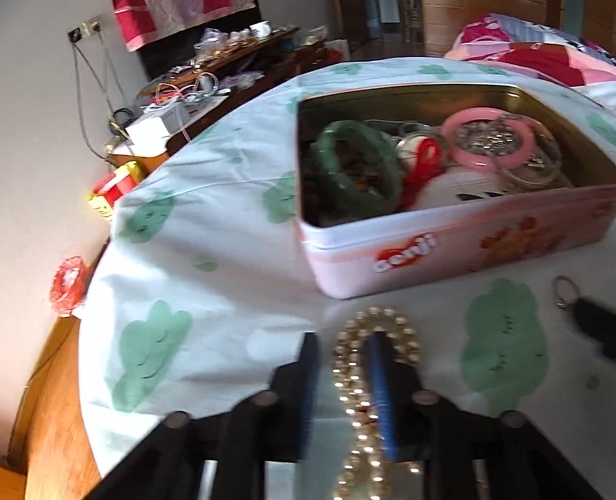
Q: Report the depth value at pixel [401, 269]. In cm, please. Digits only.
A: 12.7
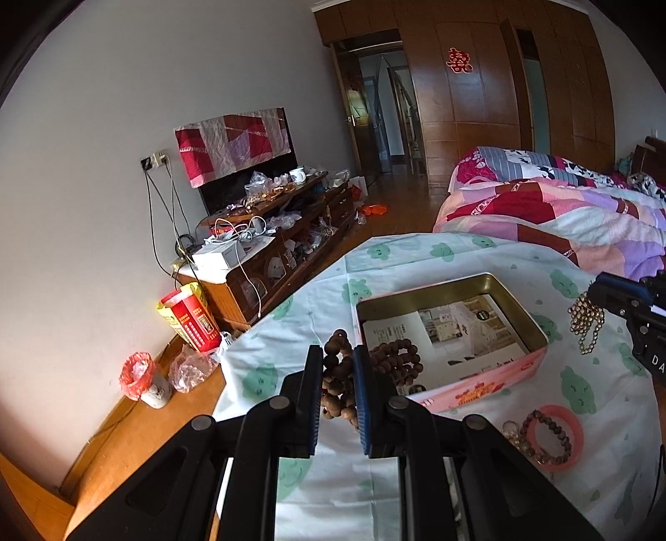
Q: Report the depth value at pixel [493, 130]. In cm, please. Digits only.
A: 205.2
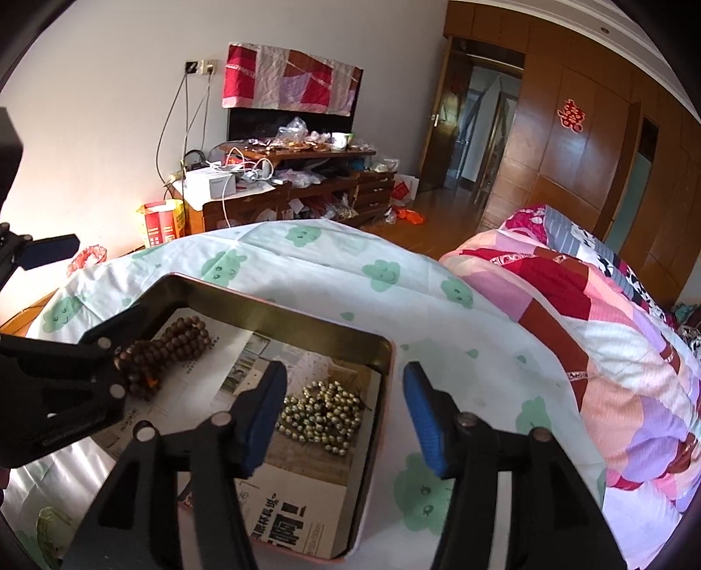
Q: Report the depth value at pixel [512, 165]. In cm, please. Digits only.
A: 210.0
